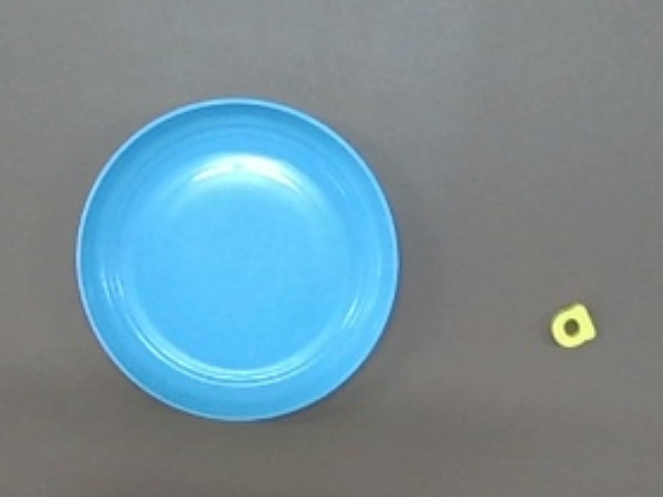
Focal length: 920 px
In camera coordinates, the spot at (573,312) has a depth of 60.1 centimetres.
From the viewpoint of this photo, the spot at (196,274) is 58.4 centimetres away.
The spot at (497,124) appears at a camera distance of 59.3 centimetres.
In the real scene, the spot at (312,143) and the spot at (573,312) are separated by 19.8 centimetres, point to point.
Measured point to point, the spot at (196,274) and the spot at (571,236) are 23.9 centimetres apart.
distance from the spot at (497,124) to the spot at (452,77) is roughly 4.1 centimetres
